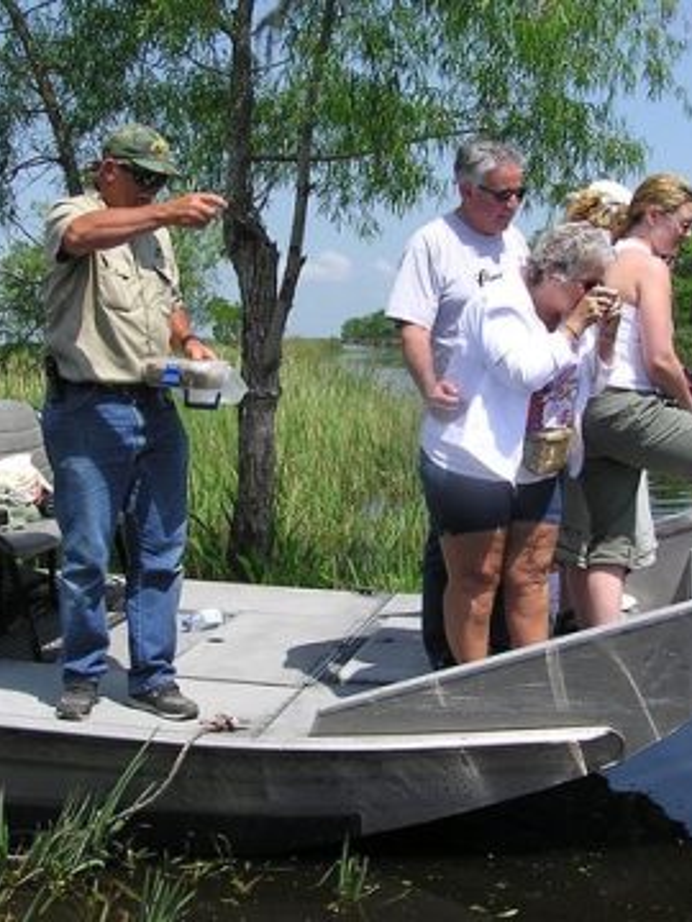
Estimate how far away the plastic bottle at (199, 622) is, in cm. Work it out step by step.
Opposite edges: (179, 622), (226, 617)
True size ≈ 20.0 cm
Size in pixels = √((226 − 179)² + (622 − 617)²) = 47 px
Focal length ≈ 1500 px
Distance = focal length × true size / size in pixels = 1500 × 20.0 / 47 = 638.3 cm
